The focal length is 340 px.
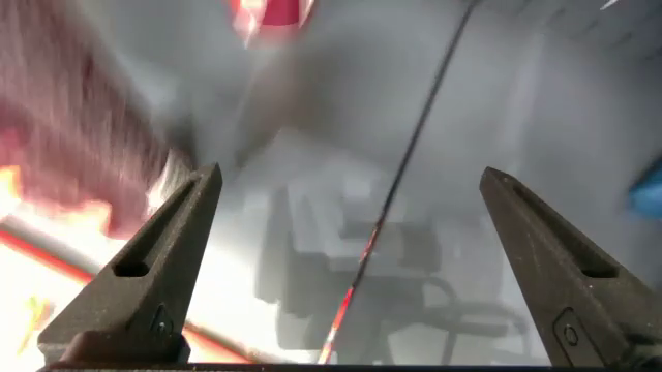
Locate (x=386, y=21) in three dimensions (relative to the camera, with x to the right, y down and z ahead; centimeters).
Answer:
(5.1, -14.9, 30.3)

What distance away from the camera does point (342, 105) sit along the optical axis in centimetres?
26.9

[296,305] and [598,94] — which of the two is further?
[598,94]

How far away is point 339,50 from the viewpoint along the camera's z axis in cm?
28.9

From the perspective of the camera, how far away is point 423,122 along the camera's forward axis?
0.269 m

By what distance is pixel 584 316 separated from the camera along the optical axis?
0.073 metres

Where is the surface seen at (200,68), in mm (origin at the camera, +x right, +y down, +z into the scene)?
(-106, -97, 276)

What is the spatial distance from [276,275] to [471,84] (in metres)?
0.220

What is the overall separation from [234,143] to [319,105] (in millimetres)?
72

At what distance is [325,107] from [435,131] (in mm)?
89

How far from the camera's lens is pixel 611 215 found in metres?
0.239

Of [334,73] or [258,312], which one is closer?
[258,312]

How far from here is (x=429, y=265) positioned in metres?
0.221

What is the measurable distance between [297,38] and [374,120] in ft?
0.335

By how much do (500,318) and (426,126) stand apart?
145 millimetres

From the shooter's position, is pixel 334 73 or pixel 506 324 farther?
pixel 334 73

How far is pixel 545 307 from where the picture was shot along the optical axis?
0.288 ft

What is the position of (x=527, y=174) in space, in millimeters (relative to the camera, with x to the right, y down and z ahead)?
(150, -10, 254)

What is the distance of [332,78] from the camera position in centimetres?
27.9

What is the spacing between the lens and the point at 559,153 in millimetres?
261

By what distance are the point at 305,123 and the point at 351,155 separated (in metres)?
0.044
